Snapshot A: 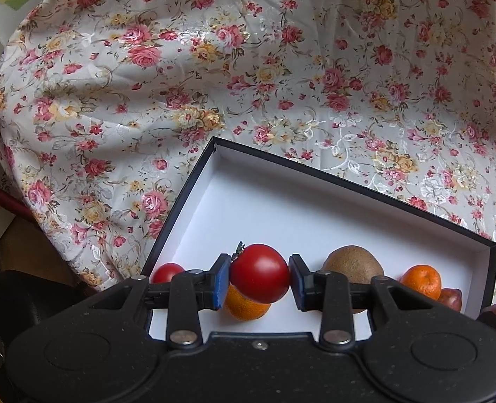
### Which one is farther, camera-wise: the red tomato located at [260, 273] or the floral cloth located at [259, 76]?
The floral cloth

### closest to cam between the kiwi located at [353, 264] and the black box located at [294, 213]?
The kiwi

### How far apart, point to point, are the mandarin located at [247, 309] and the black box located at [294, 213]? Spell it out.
Ten centimetres

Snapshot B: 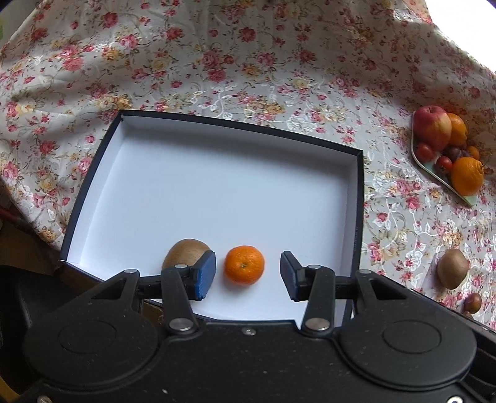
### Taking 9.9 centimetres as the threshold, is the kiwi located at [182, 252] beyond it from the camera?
Yes

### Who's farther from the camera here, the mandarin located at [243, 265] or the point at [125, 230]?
The point at [125, 230]

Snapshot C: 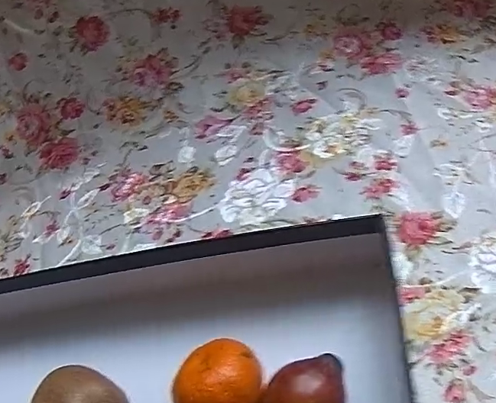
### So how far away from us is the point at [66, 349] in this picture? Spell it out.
Thirty centimetres

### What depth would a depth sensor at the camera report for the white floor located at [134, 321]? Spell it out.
Thirty centimetres

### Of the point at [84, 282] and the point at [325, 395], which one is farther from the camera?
The point at [84, 282]

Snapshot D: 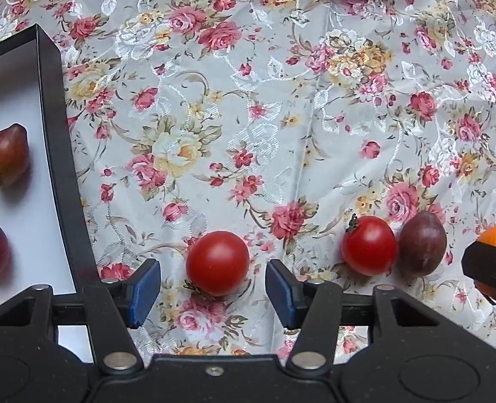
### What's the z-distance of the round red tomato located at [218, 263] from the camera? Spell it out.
Sixteen centimetres

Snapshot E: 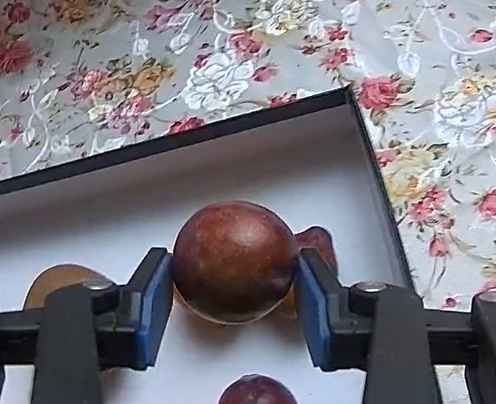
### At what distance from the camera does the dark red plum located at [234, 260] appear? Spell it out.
Thirteen centimetres

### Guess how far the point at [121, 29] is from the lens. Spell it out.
Thirty-eight centimetres

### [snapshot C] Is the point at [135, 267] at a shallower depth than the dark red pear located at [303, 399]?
No

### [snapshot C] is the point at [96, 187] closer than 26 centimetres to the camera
No

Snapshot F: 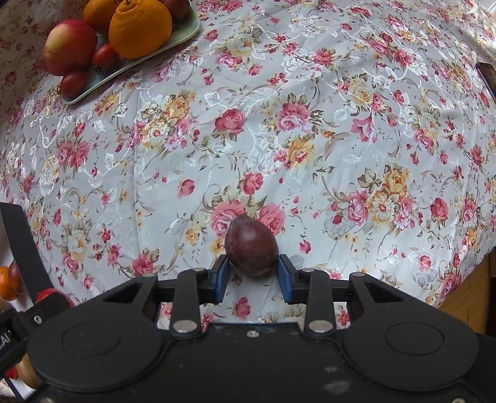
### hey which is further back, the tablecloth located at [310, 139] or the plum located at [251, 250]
The tablecloth

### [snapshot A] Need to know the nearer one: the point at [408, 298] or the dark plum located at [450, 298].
The point at [408, 298]

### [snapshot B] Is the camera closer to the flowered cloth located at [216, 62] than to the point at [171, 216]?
No

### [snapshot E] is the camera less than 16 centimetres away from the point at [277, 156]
No

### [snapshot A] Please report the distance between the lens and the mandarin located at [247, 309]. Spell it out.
Twenty centimetres

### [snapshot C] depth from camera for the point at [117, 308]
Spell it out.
Thirty centimetres

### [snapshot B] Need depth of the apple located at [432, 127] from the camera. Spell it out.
Twenty-six centimetres

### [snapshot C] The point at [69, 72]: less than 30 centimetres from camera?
No

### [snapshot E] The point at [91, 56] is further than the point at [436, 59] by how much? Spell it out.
Seven centimetres

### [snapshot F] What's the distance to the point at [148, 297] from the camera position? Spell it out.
Seven centimetres

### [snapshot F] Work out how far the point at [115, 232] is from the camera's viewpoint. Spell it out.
Seventeen centimetres

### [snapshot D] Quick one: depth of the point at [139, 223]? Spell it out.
Eighteen centimetres

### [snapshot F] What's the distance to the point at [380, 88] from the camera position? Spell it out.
Eighteen centimetres

